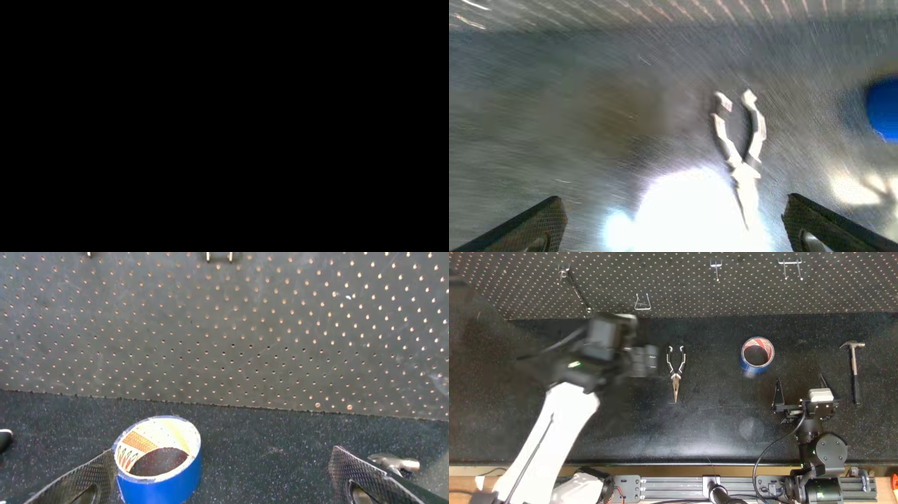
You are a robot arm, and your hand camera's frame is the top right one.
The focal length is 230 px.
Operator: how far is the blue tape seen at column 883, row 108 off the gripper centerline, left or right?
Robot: 25.1 centimeters to the right
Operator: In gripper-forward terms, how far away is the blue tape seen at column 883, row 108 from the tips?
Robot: 20.3 centimeters
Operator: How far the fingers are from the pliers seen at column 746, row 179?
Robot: 19.8 centimeters
